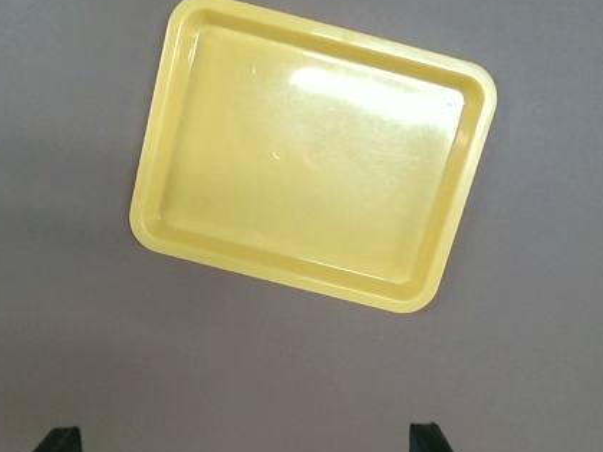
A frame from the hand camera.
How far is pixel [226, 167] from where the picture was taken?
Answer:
23.4 inches
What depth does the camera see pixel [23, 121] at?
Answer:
23.0 inches
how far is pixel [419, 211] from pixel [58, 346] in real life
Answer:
17.3 inches
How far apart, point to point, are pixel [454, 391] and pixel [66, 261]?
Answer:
18.3 inches
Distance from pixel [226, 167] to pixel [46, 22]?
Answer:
9.3 inches
